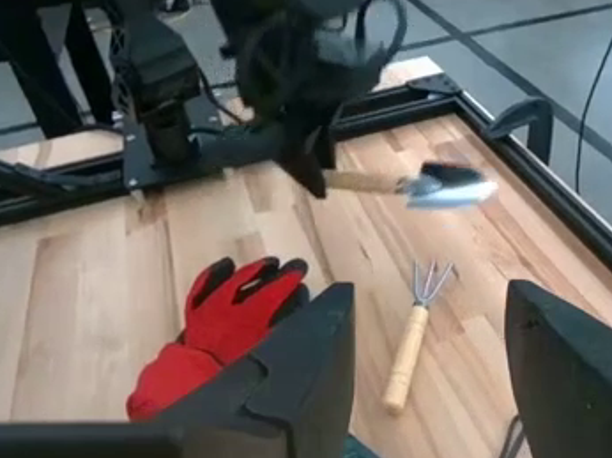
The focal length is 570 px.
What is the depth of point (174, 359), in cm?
42.0
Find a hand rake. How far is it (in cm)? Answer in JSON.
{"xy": [413, 336], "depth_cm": 46.8}
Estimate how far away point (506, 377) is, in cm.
45.2
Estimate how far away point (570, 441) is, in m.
0.078
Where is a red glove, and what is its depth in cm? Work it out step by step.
Pixel: (216, 329)
Endpoints: (126, 403), (279, 262)
Size in pixels = sqrt((279 - 126)**2 + (403 - 262)**2) = 208 px
True size ~ 16.0 cm
Distance from the camera = focal length * true size / size in pixels = 570 * 16.0 / 208 = 43.8 cm
